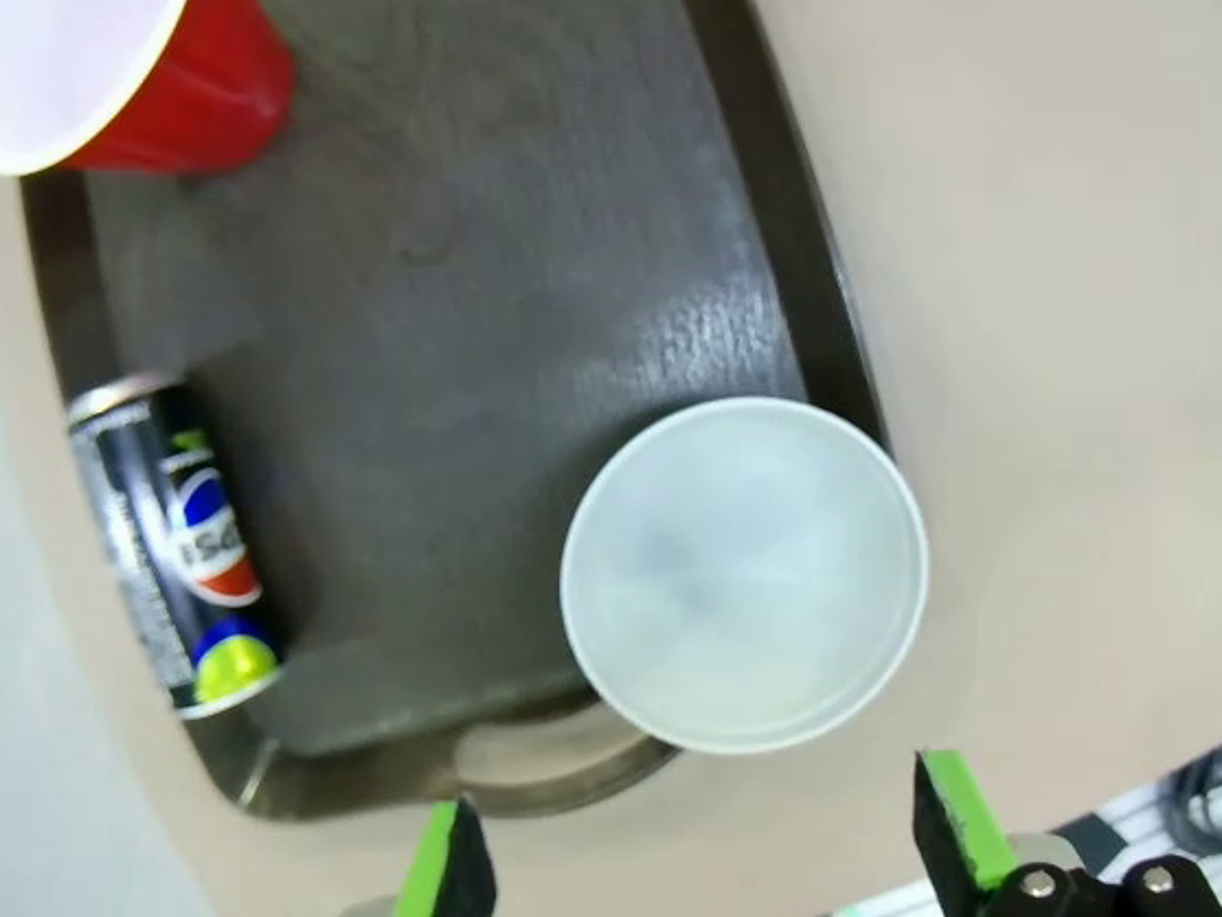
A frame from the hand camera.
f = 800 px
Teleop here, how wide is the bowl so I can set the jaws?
12.5 cm
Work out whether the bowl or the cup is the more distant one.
The bowl
